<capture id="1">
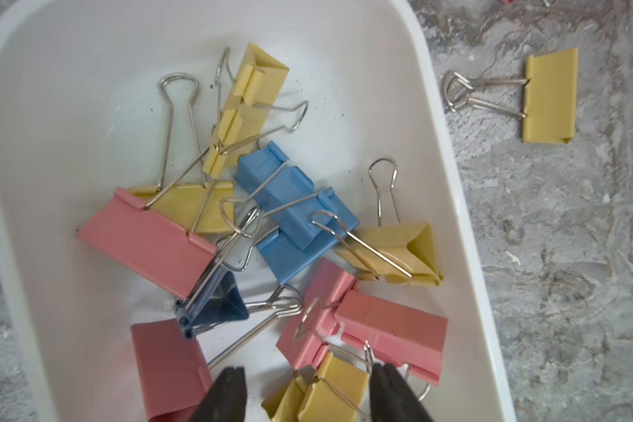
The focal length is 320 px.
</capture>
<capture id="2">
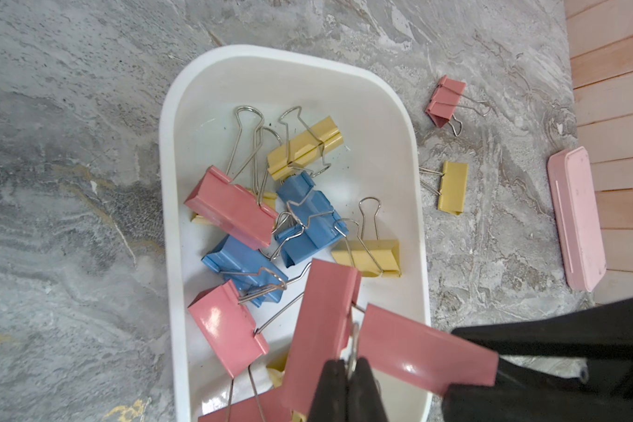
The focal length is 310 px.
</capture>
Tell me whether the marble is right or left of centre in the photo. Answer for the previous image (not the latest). right
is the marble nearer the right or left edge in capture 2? left
